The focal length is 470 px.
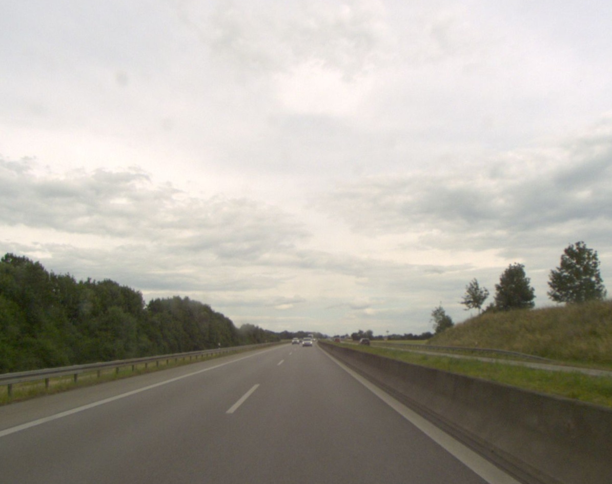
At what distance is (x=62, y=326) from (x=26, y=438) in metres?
75.3

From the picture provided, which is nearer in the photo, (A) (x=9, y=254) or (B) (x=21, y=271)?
(B) (x=21, y=271)

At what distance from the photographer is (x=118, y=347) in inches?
2788

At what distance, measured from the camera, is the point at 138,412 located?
1038cm

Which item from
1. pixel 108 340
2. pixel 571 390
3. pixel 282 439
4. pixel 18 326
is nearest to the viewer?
pixel 571 390

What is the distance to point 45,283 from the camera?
228 feet

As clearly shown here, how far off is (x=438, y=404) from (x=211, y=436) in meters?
4.18

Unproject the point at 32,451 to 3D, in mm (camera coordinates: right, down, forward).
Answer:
(-4314, 3261, 6765)

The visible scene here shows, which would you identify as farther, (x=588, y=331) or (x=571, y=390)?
(x=588, y=331)

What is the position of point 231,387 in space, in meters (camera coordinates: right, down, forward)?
(-2.52, 4.89, 15.07)

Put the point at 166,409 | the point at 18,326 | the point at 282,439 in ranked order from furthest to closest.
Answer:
the point at 18,326 → the point at 166,409 → the point at 282,439

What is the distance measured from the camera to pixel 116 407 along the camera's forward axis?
11.2m

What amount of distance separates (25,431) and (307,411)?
565 cm

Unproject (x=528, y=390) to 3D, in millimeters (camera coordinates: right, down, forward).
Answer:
(3315, 2211, 6693)

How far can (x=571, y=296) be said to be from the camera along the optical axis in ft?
164

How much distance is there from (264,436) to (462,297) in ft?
215

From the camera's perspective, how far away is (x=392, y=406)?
10.1 metres

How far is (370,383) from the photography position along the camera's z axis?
1499 centimetres

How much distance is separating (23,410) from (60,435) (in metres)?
4.27

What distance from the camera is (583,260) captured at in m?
52.3

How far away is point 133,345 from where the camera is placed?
7671 centimetres

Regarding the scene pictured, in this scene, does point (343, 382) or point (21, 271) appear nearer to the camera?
point (343, 382)

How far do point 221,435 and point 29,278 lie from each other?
7395cm
